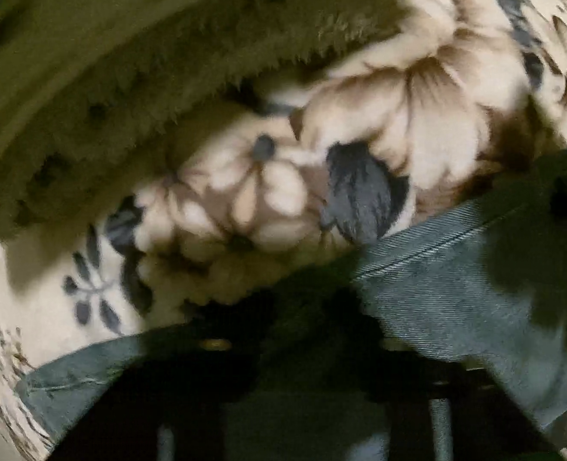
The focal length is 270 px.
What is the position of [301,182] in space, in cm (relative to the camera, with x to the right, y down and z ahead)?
(0.8, -2.0, 10.9)

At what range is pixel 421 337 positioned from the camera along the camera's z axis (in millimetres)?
101

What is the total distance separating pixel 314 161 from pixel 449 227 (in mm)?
67

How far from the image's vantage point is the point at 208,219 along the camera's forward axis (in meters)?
0.114

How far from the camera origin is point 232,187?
0.113m

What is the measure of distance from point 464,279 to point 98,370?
8.81 inches

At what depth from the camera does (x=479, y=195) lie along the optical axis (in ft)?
0.318

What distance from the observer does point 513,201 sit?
0.309ft

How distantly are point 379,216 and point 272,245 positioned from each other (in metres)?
0.046

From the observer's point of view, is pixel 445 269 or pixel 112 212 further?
pixel 112 212

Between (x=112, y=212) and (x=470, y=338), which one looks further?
(x=112, y=212)

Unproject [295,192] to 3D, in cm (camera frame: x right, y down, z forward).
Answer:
(0.5, -1.6, 10.9)

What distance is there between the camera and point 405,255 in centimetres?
10.5

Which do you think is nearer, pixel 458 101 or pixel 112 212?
pixel 458 101

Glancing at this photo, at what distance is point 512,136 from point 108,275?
9.12 inches

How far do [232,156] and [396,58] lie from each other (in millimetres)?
91

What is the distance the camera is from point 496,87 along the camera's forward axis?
0.090 m

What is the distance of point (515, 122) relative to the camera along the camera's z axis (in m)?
0.090

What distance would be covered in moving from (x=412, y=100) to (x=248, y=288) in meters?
0.113

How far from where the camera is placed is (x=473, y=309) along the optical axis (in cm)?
9.5

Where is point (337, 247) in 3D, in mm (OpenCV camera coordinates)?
(22, 7, 108)
